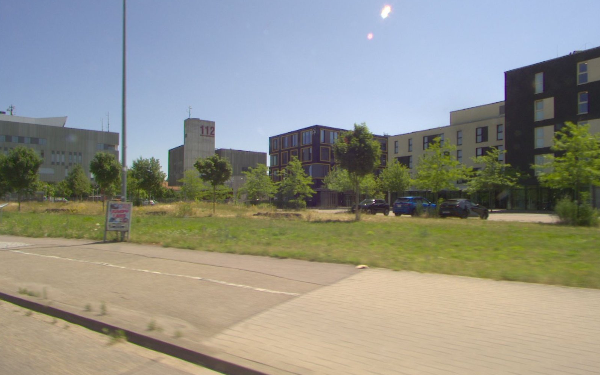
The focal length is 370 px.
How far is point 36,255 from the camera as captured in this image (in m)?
8.87

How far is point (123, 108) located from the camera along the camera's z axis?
462 inches

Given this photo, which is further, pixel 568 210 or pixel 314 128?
pixel 314 128

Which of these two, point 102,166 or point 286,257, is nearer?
point 286,257

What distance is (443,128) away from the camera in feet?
205

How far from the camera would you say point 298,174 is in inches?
1685

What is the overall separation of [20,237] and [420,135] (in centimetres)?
6234

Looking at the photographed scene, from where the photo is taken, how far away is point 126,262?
780cm

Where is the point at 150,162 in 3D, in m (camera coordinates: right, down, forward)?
(-20.09, -3.26, 49.71)

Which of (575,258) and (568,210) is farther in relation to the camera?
(568,210)

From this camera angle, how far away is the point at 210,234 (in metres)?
12.4

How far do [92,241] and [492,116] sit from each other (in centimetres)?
6129

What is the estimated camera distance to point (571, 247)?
10573 mm

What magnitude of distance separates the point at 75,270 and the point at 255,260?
345cm

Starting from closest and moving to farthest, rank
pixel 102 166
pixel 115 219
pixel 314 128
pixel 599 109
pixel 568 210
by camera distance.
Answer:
1. pixel 115 219
2. pixel 568 210
3. pixel 102 166
4. pixel 599 109
5. pixel 314 128

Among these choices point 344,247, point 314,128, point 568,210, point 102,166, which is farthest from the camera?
point 314,128

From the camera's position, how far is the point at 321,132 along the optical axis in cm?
7480

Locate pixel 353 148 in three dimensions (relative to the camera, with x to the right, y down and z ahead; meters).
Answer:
(3.23, -2.29, 22.53)

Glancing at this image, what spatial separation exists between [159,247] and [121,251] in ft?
3.50

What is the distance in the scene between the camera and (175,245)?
33.8 feet

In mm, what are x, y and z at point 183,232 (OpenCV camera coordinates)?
(-4190, 1560, 13260)

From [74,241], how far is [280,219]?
44.3 ft

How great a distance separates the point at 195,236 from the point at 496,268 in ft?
28.0
